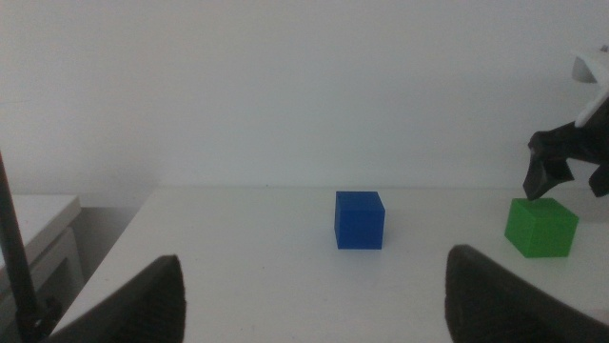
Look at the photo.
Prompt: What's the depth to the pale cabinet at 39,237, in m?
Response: 0.552

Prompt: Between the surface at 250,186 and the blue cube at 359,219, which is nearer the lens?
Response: blue cube at 359,219

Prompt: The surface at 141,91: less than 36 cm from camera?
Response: no

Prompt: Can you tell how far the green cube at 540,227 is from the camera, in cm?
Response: 46.8

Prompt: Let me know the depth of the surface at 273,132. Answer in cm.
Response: 62.8

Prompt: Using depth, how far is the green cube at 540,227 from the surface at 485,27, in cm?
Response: 27.3

